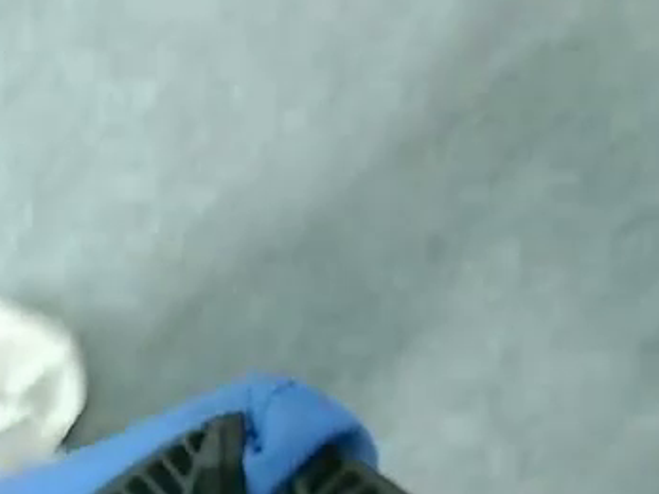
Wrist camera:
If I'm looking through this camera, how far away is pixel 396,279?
306 millimetres, roughly.
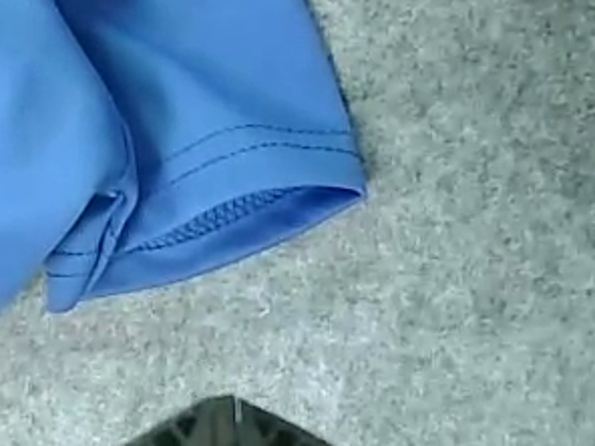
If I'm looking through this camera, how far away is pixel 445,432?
238 millimetres, roughly.
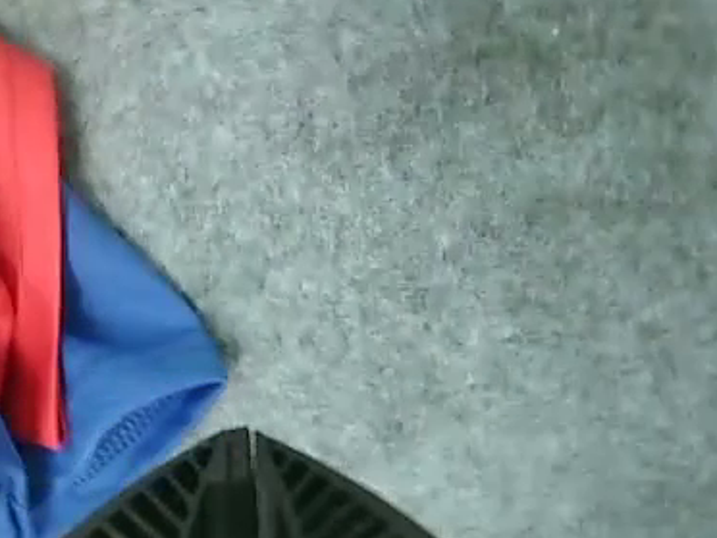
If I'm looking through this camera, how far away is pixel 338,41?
228 millimetres, roughly.
